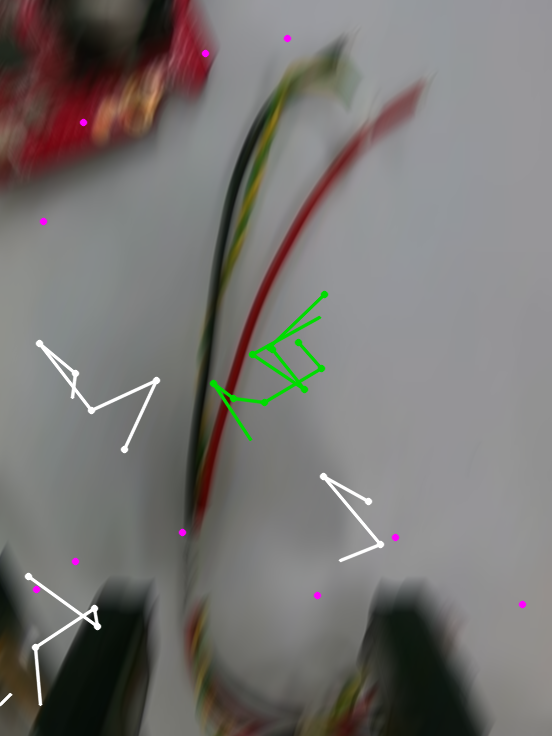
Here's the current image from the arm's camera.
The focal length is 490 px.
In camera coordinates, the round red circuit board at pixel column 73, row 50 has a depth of 3.0 in.
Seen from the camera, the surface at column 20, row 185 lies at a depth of 3.5 in.
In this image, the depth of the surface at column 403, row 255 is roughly 4.1 in.
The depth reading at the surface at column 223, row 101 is 3.6 in.
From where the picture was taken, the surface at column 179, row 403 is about 4.1 in away.
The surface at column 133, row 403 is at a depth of 4.1 in.
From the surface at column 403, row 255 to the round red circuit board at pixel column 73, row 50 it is 2.8 in.
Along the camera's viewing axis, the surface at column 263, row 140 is 3.7 in out.
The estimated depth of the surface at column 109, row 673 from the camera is 3.1 in.
